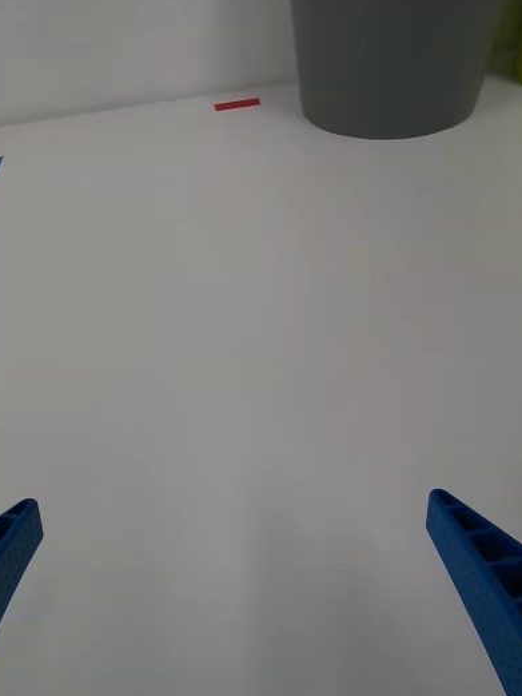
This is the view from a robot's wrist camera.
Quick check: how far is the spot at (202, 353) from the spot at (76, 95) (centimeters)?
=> around 41.7 cm
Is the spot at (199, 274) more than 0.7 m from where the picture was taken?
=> no
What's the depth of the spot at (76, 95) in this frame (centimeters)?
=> around 54.4 cm
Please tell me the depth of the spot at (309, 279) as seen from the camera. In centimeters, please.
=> around 31.0 cm
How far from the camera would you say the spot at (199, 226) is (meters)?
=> around 0.365 m
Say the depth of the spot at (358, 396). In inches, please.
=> around 9.3 in
